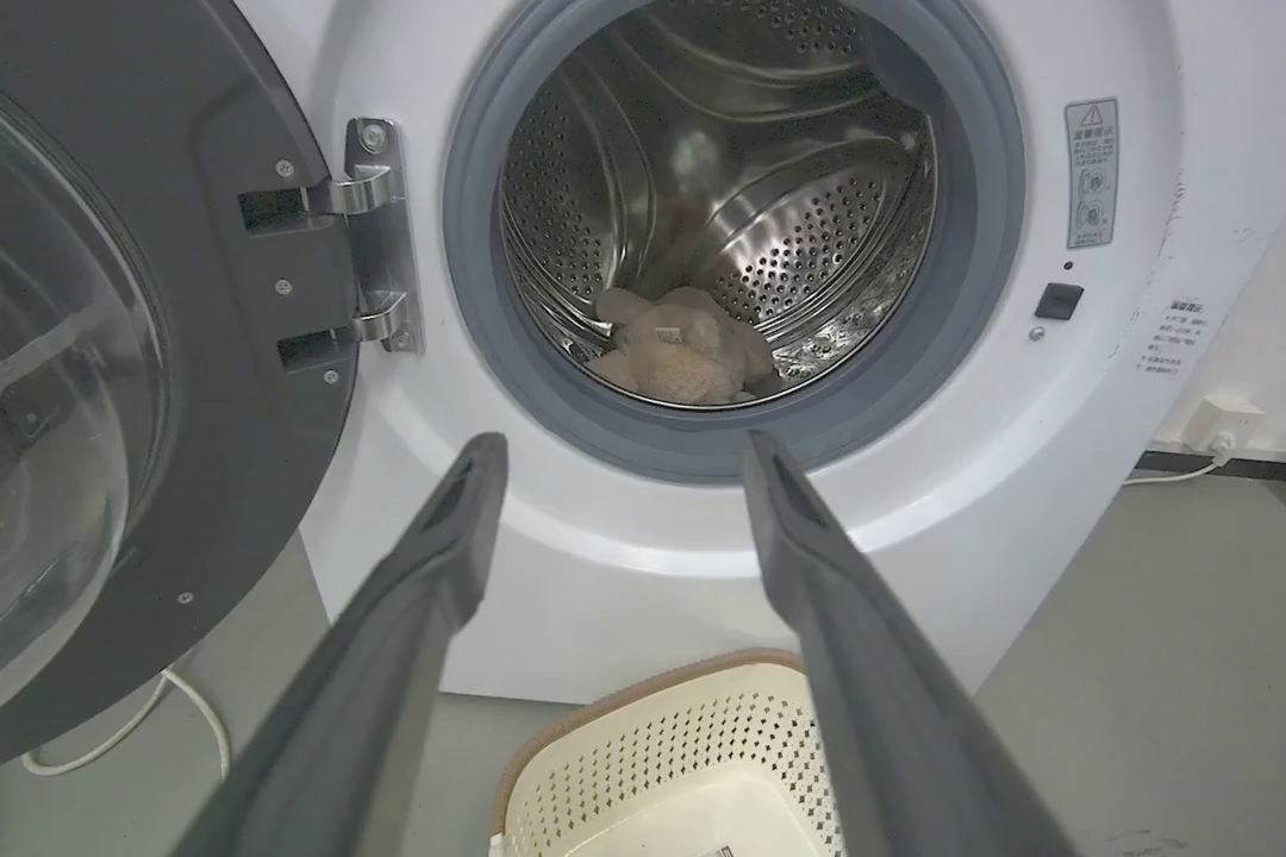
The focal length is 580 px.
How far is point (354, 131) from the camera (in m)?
0.315
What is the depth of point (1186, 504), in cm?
95.6
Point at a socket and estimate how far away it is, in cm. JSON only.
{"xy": [1227, 414], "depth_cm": 93.9}
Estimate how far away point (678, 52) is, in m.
0.605
